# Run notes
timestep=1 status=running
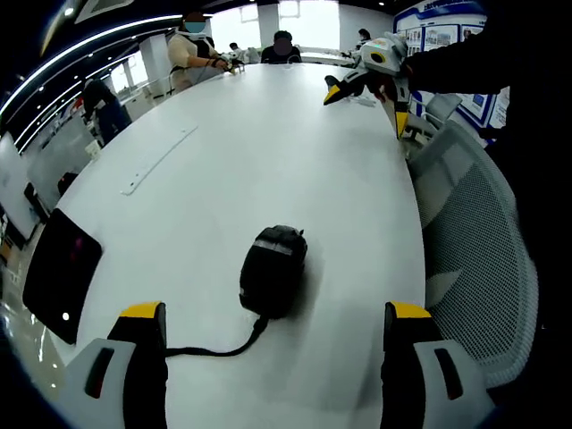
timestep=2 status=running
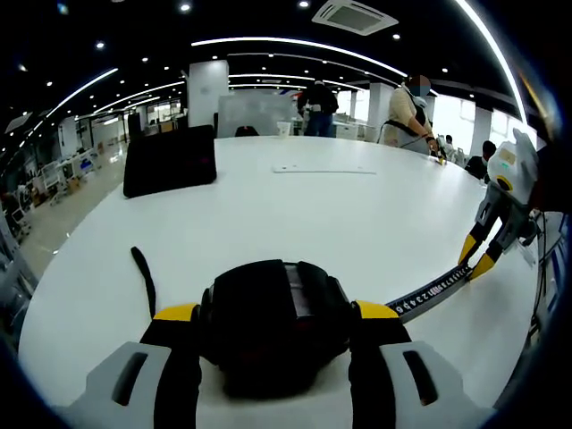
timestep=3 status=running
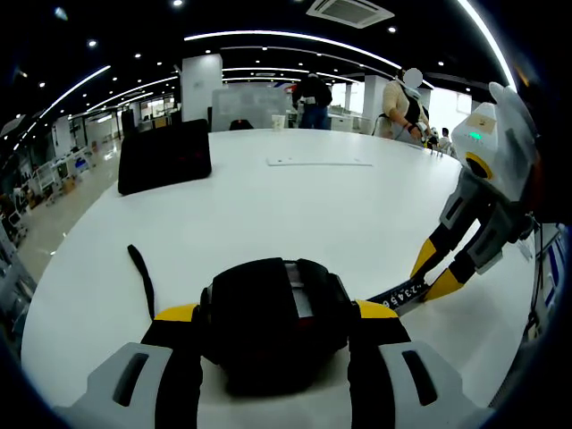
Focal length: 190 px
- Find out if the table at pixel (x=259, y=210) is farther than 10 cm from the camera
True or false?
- true
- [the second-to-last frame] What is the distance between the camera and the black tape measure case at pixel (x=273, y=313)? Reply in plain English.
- Depth: 6.8 cm.
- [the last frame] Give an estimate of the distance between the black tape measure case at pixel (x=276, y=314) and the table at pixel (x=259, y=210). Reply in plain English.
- About 21.6 cm apart.
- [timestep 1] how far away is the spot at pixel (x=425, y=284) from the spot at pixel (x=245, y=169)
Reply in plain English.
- The distance is about 35.8 cm.
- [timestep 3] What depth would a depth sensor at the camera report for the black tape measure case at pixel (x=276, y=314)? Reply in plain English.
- That's 7.1 cm.
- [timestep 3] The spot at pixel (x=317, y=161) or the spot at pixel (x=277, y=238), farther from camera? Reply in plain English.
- My answer is the spot at pixel (x=317, y=161).
